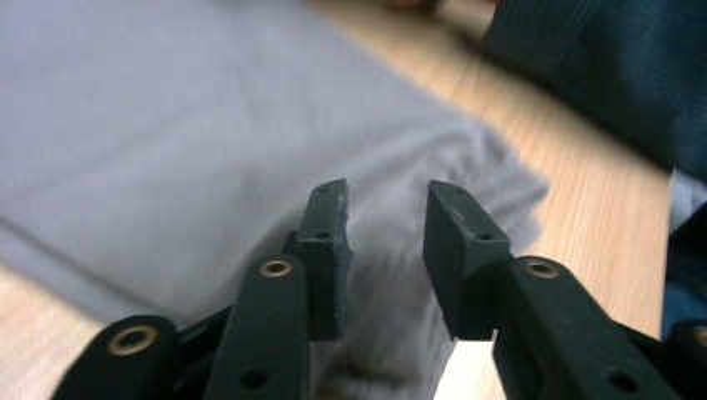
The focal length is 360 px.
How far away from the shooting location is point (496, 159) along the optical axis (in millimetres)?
196

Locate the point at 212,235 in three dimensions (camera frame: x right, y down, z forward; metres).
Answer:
(-0.054, 0.014, 0.139)

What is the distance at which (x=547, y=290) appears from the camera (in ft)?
0.210

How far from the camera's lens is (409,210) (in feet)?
0.541

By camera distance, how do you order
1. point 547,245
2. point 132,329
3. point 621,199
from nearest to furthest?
point 132,329 < point 547,245 < point 621,199

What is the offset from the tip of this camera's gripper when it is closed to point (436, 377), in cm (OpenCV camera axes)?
(2.0, 5.6, 1.6)

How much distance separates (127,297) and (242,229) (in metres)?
0.045

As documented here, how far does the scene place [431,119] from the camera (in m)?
0.201

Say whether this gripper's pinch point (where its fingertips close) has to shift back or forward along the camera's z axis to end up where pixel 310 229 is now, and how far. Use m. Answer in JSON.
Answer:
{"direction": "back", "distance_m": 0.034}

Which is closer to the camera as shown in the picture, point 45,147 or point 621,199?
point 45,147

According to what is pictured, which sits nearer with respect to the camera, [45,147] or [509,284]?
[509,284]

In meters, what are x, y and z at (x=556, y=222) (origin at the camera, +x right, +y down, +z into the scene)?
(0.102, 0.011, 0.182)

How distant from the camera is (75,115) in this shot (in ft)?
0.495

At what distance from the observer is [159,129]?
6.20 inches

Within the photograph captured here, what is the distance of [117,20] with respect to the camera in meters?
0.185

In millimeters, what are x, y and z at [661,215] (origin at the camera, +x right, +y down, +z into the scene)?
(174, 9, 203)

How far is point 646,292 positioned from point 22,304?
251 millimetres

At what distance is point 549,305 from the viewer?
6.0 cm

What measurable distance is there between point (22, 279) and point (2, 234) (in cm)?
1.9

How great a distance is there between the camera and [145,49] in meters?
0.179

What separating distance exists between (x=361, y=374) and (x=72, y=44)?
19.6 cm

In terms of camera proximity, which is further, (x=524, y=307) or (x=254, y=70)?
(x=254, y=70)

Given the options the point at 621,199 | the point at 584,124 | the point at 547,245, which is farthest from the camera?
the point at 584,124

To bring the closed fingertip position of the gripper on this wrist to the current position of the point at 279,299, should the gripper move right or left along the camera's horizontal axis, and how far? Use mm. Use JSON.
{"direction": "left", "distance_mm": 22}

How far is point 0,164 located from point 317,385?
0.141 metres

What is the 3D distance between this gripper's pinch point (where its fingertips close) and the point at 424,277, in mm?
47

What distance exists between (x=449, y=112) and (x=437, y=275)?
0.139m
